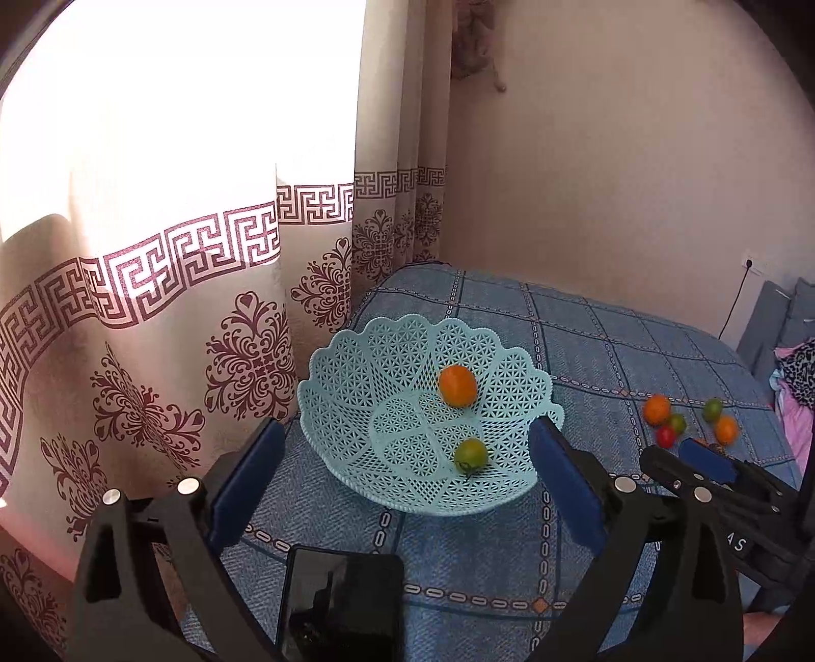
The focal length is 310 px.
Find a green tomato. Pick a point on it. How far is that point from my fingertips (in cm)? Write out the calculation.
Where the fingertips would meet: at (403, 415), depth ≈ 13.1 cm
Green tomato: at (470, 453), depth ≈ 22.9 cm
Ahead = object depth - fingertip depth = 22.9 - 13.1 = 9.8 cm
Right of the fingertips ≈ 5.2 cm
Down from the fingertips ≈ 5.9 cm
Total distance = √(ahead² + right² + down²) = √(9.8² + 5.2² + 5.9²) = 12.6 cm
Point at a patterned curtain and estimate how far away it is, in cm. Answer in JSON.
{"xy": [179, 306], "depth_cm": 18.1}
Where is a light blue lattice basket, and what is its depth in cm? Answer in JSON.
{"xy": [357, 377], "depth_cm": 29.8}
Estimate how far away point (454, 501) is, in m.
0.20
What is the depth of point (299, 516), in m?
0.20
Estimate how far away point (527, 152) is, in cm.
92.3
